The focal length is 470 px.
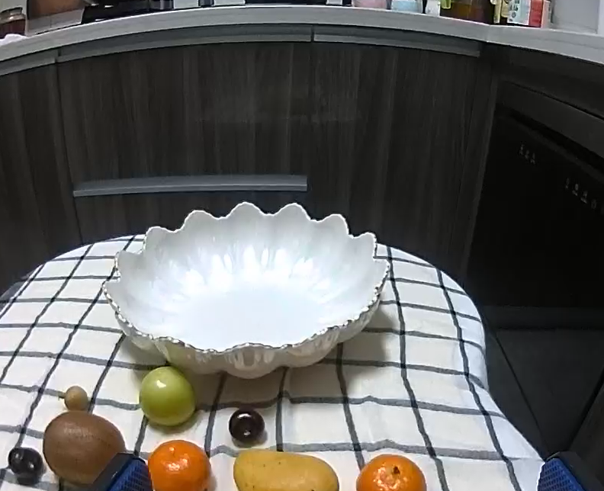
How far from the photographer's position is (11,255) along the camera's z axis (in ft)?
3.82

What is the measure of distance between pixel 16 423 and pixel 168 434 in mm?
152

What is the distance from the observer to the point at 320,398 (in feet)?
1.28

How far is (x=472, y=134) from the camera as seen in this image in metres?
1.00

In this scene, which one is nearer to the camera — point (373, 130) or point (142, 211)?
point (373, 130)

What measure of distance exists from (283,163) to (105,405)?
761 millimetres

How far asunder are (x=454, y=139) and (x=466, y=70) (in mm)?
162

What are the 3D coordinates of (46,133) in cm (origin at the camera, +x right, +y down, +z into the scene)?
(-62.3, -29.4, 101.2)

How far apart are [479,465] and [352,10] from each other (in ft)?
2.82

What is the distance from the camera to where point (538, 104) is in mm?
723

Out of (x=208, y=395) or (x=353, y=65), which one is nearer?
(x=208, y=395)

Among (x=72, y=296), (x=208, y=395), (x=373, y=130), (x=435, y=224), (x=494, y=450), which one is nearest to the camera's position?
(x=494, y=450)

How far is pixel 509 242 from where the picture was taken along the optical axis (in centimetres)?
86.1

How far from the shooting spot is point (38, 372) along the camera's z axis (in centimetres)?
40.9

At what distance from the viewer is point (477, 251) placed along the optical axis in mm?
1042

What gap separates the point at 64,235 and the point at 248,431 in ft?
3.30

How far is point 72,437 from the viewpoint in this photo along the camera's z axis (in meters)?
0.28

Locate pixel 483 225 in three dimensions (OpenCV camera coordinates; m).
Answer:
(0.407, -0.054, 1.012)

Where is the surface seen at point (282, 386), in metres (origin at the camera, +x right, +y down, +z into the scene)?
(-0.018, 0.121, 0.394)

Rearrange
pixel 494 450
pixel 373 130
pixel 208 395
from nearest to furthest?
pixel 494 450
pixel 208 395
pixel 373 130

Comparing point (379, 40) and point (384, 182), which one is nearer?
point (379, 40)

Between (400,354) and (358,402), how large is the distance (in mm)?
80

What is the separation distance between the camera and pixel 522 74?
0.79m
